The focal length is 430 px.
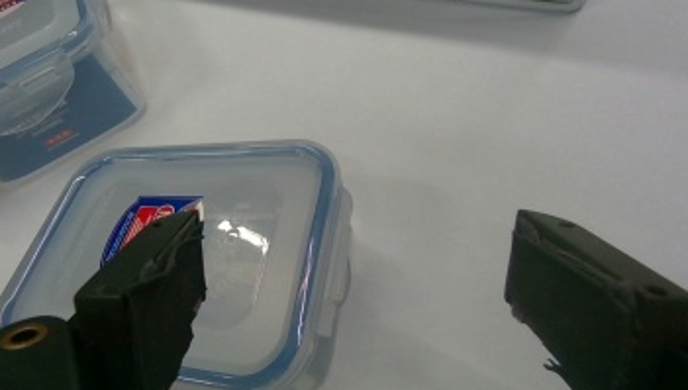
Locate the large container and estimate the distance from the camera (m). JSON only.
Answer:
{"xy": [22, 65], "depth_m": 0.221}

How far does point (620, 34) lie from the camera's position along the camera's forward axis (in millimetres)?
227

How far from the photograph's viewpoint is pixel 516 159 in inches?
7.80

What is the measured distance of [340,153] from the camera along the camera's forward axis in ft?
0.735

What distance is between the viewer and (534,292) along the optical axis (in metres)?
0.086

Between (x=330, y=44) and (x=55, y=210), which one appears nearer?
(x=55, y=210)

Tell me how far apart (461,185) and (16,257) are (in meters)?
0.252

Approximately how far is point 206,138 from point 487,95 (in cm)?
16.0

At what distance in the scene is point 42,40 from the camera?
228 millimetres

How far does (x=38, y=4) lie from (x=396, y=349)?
0.946 ft

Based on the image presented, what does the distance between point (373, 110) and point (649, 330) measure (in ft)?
0.615

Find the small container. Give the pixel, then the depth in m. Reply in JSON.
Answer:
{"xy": [238, 249], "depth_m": 0.139}

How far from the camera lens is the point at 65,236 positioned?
162mm

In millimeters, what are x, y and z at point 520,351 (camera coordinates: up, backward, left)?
(-55, -152, -62)

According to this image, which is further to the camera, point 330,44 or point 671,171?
point 330,44

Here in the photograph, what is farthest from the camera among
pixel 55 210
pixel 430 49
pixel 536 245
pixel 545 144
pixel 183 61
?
pixel 183 61

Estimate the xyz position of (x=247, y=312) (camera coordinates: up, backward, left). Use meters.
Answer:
(-0.035, -0.125, 0.029)

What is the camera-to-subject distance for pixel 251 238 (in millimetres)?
140

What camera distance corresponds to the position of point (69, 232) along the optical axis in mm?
162
